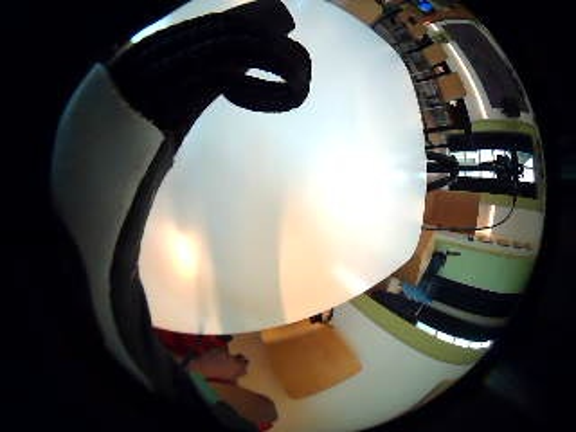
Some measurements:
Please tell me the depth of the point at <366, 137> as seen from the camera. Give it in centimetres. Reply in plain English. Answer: From the viewpoint of this photo, the point at <366, 137> is 15 centimetres away.
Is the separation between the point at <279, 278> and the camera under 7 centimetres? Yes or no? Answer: No.
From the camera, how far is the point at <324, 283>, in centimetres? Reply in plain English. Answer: From the lens, the point at <324, 283> is about 16 centimetres away.
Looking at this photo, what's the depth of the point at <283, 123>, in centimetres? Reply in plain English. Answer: The estimated depth of the point at <283, 123> from the camera is 11 centimetres.
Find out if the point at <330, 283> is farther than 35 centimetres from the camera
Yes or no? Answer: No.
